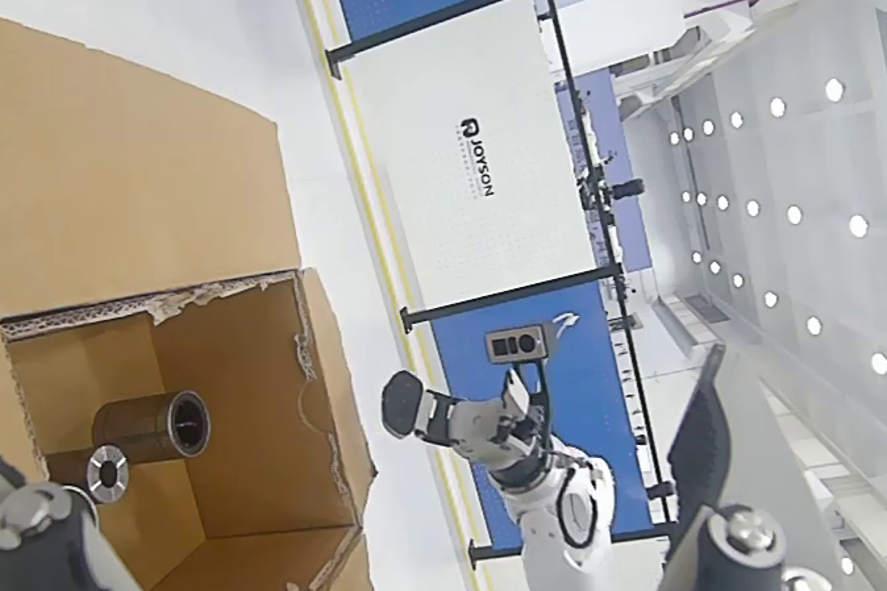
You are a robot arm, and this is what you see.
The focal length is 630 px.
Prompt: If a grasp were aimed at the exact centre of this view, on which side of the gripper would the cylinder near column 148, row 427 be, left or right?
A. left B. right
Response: A

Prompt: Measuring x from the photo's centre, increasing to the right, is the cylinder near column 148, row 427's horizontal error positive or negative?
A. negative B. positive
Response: A

